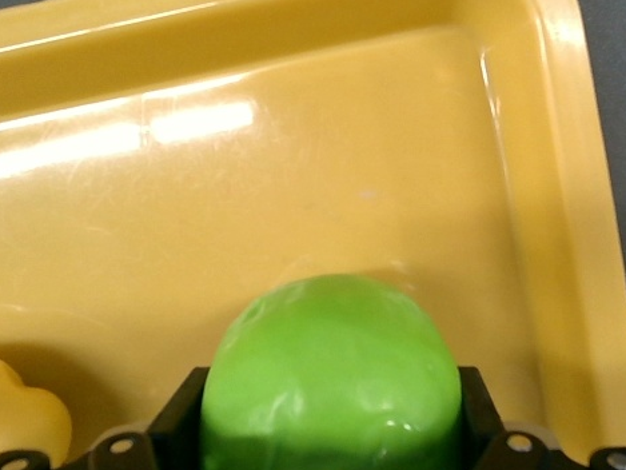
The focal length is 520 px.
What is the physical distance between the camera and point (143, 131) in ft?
0.599

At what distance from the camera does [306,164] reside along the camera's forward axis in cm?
17.8

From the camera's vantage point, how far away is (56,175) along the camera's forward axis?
0.613 ft

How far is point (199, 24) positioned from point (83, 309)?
0.349 ft

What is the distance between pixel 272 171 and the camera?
7.07 inches

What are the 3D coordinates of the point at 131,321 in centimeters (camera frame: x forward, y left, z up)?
(18.9, 6.4, -3.0)

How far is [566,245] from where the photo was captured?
5.91 inches

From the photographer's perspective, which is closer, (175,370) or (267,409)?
(267,409)

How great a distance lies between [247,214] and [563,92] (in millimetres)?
109

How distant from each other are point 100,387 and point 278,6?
5.68 inches

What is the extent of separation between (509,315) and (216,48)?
5.25 inches

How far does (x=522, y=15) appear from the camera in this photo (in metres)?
0.145

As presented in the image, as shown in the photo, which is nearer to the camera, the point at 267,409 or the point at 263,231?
the point at 267,409

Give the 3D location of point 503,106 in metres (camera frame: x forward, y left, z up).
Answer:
(0.165, -0.063, 0.043)

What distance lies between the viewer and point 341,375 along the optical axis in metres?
0.122

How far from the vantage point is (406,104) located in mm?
173

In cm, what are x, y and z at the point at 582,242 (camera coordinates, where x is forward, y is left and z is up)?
(14.7, -8.0, -0.2)

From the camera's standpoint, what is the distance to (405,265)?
177 millimetres

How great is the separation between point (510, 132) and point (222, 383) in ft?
0.383

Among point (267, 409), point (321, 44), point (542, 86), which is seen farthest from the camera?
point (321, 44)

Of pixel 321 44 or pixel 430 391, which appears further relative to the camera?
pixel 321 44

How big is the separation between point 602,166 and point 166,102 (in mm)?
143

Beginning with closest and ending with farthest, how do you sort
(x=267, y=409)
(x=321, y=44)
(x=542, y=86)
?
(x=267, y=409) < (x=542, y=86) < (x=321, y=44)
